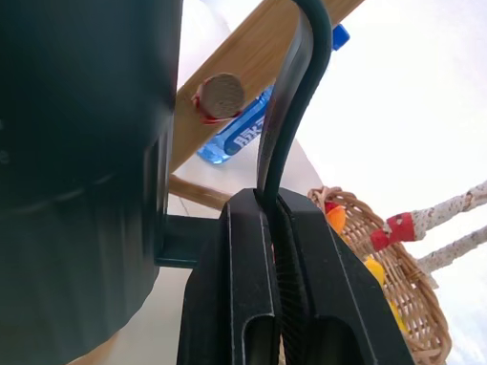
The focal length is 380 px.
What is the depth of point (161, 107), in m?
0.08
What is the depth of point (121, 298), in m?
0.10
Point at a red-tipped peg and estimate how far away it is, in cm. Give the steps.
Position in the image: (220, 95)
Edge pixels: (197, 109), (242, 87)
Span in the image = √((242 − 197)² + (109 − 87)²) = 50 px
True span ≈ 1.9 cm
Depth = focal length × true span ÷ span in the image = 380 × 1.9 ÷ 50 = 14.4 cm
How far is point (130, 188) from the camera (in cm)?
8.2
